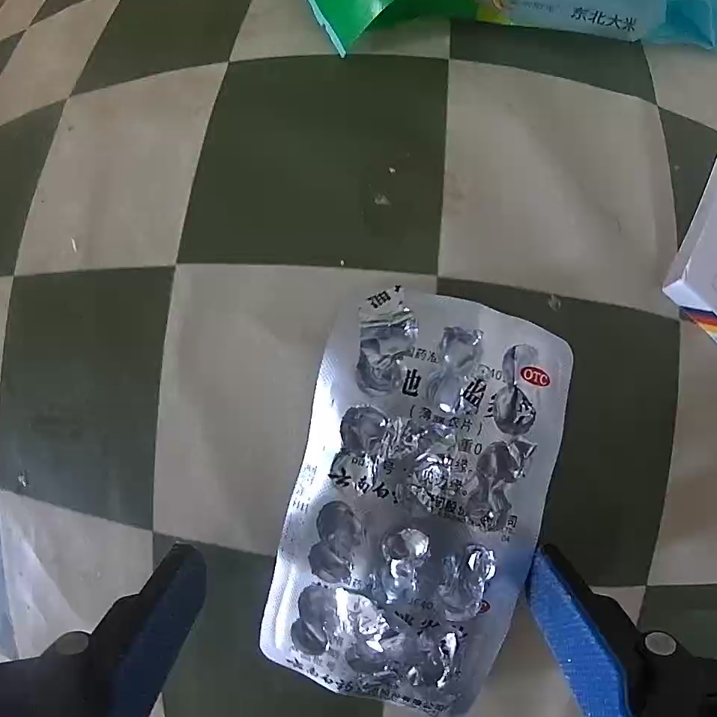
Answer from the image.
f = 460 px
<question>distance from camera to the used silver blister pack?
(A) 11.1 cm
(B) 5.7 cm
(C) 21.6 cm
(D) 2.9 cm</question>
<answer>(A)</answer>
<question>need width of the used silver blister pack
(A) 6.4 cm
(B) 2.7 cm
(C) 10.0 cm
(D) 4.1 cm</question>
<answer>(A)</answer>
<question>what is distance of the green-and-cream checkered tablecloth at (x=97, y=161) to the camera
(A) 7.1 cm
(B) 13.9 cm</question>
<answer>(B)</answer>
